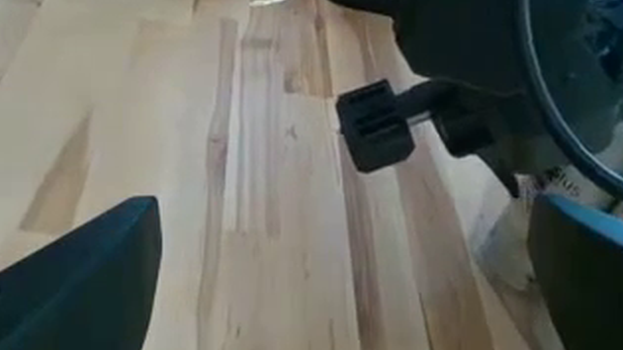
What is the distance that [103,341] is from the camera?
83 mm

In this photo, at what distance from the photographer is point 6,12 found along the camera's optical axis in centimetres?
53.3

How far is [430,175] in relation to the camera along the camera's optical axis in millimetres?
518

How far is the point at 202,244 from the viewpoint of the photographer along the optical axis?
420mm

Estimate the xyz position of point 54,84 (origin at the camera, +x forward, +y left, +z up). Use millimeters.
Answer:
(488, 200, 71)

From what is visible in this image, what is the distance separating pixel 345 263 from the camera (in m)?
0.437

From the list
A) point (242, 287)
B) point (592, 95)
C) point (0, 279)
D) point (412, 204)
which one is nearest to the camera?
point (0, 279)

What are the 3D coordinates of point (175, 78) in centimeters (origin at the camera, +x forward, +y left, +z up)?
(52.7, 11.3, 8.1)

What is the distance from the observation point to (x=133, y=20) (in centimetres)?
56.7

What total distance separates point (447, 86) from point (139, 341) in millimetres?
266

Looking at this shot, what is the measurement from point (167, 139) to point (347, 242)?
152mm

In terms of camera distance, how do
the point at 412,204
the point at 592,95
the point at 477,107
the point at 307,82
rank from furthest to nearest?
the point at 307,82
the point at 412,204
the point at 477,107
the point at 592,95

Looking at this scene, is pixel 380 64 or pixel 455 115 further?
pixel 380 64

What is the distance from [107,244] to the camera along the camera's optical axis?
3.33 inches

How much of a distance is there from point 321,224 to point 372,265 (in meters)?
0.046

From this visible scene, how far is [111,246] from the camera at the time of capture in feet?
0.277

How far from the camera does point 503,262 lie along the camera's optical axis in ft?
1.498

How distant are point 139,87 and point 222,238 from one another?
6.19 inches

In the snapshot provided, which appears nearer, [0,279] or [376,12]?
[0,279]

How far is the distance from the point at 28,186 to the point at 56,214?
0.098 ft

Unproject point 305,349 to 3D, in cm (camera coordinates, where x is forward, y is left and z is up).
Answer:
(38.8, 0.4, -10.1)

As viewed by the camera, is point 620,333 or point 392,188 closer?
point 620,333

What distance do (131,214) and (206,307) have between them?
1.004 feet
